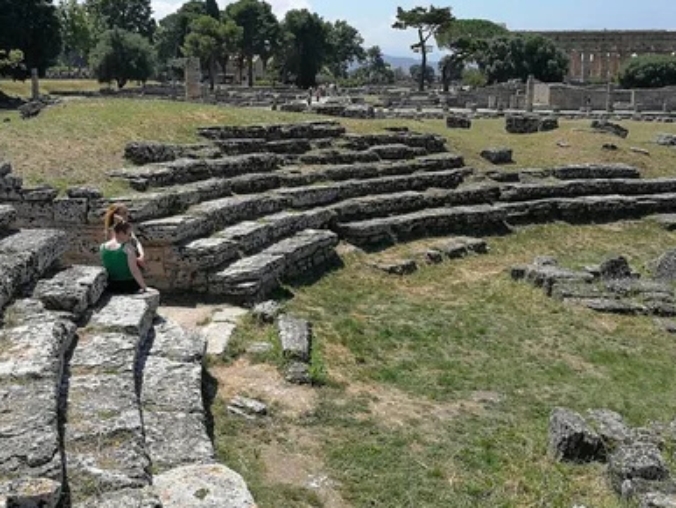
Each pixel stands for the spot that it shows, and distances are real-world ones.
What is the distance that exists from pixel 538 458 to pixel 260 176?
9925mm

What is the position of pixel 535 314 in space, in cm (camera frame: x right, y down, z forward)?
(305, 93, 1253)

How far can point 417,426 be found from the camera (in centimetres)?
832

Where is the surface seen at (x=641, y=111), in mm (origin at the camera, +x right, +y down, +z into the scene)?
(21148, -9943, 56068)

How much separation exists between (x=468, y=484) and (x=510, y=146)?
17.9m

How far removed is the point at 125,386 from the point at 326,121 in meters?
15.2

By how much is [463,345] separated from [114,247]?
4.74 meters

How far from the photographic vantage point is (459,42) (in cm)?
7700

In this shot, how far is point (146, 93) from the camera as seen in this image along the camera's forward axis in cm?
5510

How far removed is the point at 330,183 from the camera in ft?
57.3

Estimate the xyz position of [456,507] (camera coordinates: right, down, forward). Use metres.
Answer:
(0.98, 2.09, 6.72)

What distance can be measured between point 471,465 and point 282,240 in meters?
6.95

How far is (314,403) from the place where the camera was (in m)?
8.59

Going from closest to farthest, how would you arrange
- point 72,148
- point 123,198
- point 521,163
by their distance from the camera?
1. point 123,198
2. point 72,148
3. point 521,163

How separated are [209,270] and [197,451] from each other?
18.8 feet

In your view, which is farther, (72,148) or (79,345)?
(72,148)

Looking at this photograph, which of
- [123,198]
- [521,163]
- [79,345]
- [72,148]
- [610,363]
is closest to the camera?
[79,345]

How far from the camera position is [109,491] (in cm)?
537

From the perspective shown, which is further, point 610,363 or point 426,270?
point 426,270

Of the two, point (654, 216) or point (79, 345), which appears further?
point (654, 216)

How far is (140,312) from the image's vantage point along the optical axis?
898 centimetres

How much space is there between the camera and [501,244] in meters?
17.2

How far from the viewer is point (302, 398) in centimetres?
870
